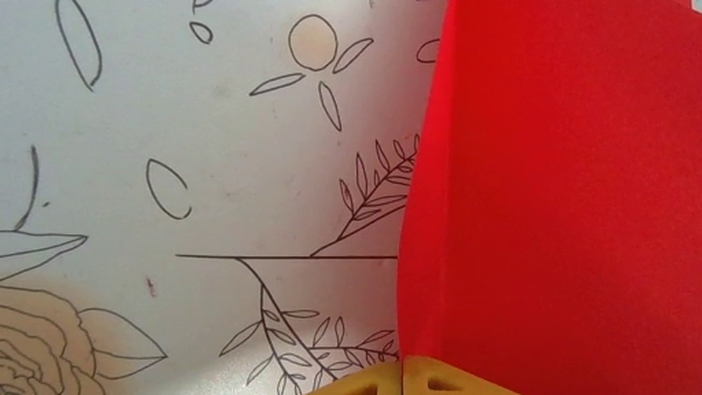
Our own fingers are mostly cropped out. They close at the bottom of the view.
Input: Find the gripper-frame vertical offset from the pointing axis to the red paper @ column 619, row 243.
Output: Up: 2.0 cm.
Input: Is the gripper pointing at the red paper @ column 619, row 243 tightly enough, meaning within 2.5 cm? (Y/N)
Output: N.
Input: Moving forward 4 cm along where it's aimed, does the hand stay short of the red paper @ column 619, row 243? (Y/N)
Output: N.
